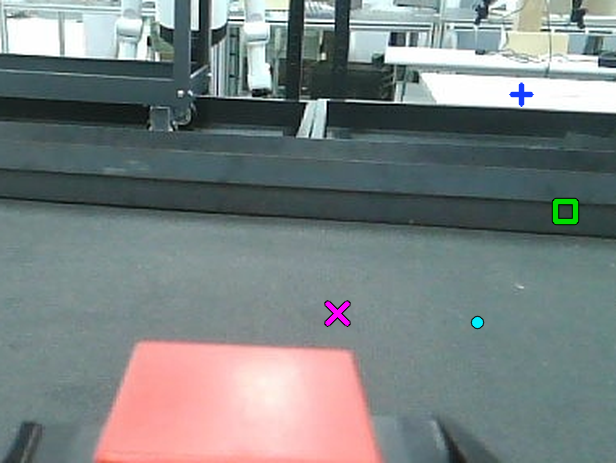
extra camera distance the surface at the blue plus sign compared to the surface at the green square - 115.1 centimetres
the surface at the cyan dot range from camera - 74.0 centimetres
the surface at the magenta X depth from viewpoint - 74.1 centimetres
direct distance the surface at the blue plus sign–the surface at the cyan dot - 149.5 centimetres
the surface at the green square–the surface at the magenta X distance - 36.5 centimetres
